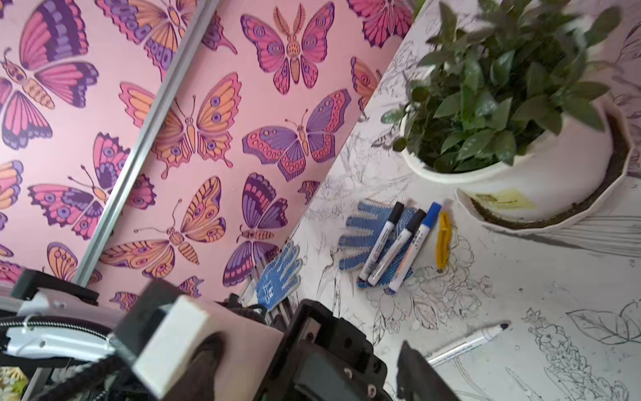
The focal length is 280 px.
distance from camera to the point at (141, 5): 52 centimetres.
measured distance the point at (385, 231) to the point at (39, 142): 68 centimetres.
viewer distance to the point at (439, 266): 39 centimetres.
